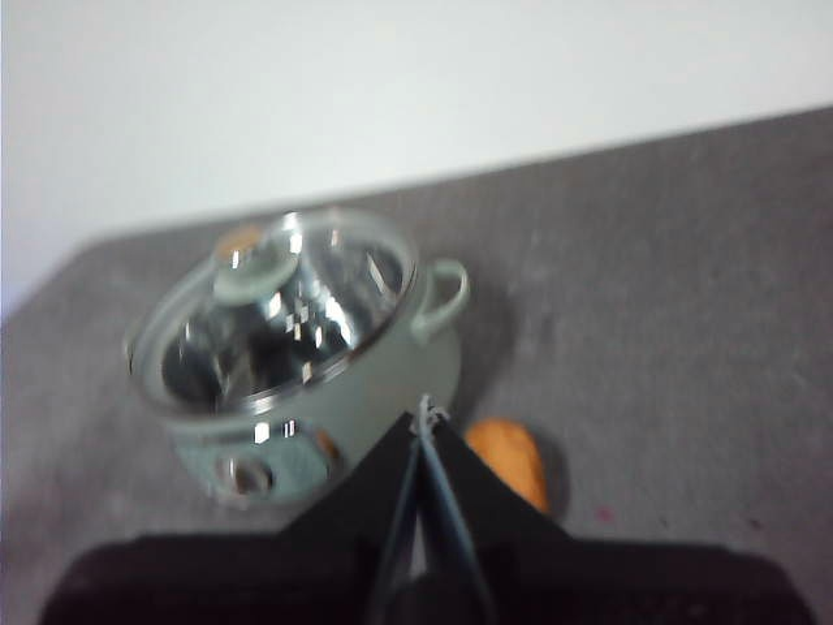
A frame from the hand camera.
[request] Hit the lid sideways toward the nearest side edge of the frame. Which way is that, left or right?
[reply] Left
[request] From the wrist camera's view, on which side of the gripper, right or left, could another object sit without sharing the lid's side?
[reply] Right
